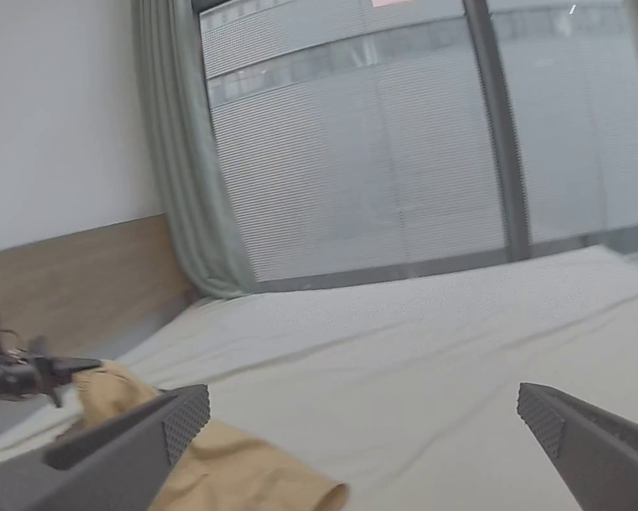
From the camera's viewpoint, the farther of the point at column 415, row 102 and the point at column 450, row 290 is the point at column 415, row 102.
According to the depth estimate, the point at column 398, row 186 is 1.49 m from the camera.
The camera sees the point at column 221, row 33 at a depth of 1.52 m.
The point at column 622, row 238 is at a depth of 1.14 m.
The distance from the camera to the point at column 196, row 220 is 1.58 m.
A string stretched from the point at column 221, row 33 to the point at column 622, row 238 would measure 2.24 m.
